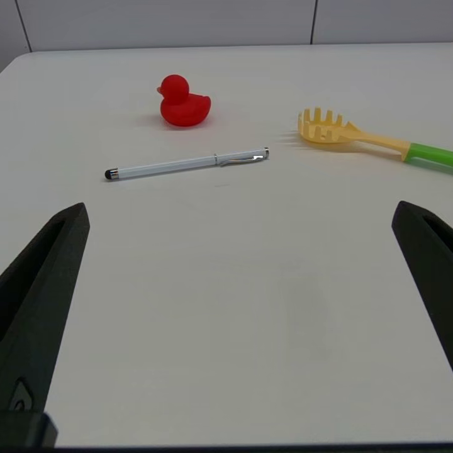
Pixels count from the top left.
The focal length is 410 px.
The red duck is approximately 3.6 cm in width.
The 3D distance between the red duck @ column 182, row 102 and the pen @ column 186, row 165 comes to 8.5 cm.
Of the red duck and the green handle, the one sitting further away is the red duck.
From one end to the other, the red duck is roughly 5.2 cm.
Seen from the camera, the pen lies at a depth of 34.2 cm.
